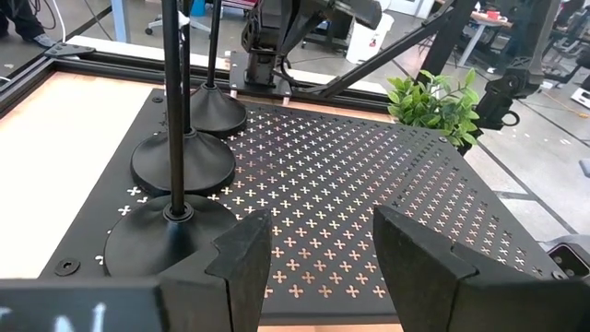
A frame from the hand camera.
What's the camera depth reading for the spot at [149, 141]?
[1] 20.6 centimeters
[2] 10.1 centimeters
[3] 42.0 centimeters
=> [1] 20.6 centimeters
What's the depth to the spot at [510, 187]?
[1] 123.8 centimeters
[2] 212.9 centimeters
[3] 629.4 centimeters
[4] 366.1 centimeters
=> [2] 212.9 centimeters
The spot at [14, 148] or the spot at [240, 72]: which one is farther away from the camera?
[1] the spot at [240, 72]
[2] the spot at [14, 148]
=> [1] the spot at [240, 72]
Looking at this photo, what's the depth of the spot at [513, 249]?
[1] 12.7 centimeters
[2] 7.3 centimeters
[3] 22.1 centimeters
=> [3] 22.1 centimeters
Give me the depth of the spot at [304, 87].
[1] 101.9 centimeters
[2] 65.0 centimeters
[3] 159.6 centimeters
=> [2] 65.0 centimeters
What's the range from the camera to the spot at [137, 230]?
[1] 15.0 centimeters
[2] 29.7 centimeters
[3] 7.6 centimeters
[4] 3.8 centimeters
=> [1] 15.0 centimeters
